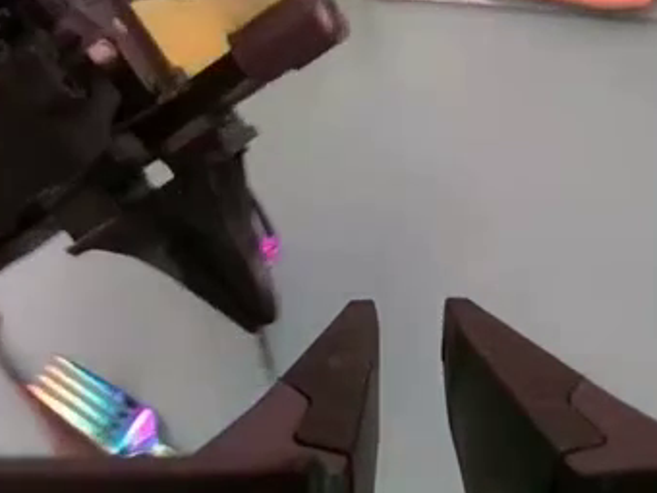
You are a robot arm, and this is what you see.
Query: Determine the additional camera distance of the spot at pixel column 254, row 165 over the spot at pixel column 215, row 203.
A. 15.0 cm
B. 7.9 cm
C. 4.2 cm
Result: A
Query: What's the range from the camera to the spot at pixel column 342, row 122?
A. 58.1 cm
B. 24.9 cm
C. 38.0 cm
D. 16.3 cm
Result: C
Query: How far back from the lens is the spot at pixel column 632, row 51?
A. 65.8 cm
B. 34.4 cm
Result: B
Query: Would you say the spot at pixel column 549, row 492 is behind the spot at pixel column 402, row 476, depth-wise, from the camera's view?
A. No
B. Yes
Result: A
